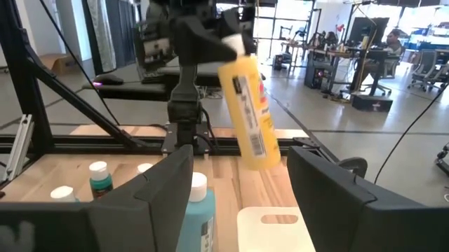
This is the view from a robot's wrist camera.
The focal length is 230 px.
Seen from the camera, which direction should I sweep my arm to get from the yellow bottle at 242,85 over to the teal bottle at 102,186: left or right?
left

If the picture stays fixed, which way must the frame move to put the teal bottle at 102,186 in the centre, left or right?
left

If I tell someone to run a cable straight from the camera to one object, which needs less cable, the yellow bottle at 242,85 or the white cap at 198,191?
the yellow bottle

